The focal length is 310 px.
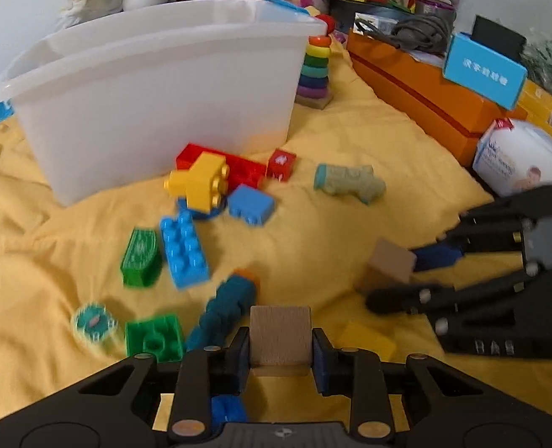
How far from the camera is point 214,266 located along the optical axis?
19.7 cm

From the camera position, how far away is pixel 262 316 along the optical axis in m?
0.13

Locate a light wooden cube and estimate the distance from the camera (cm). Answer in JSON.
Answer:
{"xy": [280, 339], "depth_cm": 12.0}

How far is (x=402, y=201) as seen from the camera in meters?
0.26

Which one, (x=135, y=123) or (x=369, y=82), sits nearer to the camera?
(x=135, y=123)

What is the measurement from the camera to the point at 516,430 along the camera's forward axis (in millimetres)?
43

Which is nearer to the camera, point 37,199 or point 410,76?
point 37,199

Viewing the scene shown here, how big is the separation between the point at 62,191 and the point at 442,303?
11.02 inches

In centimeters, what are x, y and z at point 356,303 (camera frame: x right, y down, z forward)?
(4.9, 4.8, 18.2)

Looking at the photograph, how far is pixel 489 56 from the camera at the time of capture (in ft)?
0.82

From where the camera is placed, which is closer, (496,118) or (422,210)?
(422,210)

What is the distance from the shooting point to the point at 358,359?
0.287ft

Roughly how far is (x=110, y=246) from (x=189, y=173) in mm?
75

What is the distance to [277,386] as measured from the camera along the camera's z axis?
0.14 metres

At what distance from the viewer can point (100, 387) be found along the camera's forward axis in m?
0.07

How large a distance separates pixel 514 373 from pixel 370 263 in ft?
0.44

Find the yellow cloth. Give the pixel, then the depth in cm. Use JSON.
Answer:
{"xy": [364, 218], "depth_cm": 23.7}

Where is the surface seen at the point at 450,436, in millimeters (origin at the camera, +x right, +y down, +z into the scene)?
(38, 44, 48)

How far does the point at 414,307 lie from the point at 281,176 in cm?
15.3
